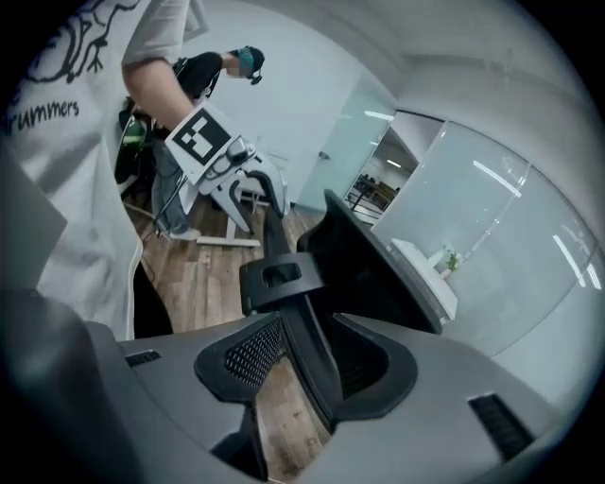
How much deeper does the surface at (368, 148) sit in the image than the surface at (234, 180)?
5.5 feet
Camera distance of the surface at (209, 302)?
2.7 feet
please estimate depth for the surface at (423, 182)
4.3 feet
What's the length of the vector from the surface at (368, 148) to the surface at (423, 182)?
3.3 feet
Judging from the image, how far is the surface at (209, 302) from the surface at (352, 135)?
8.1 feet
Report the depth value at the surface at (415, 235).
4.7 feet
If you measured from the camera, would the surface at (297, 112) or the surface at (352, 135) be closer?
the surface at (297, 112)
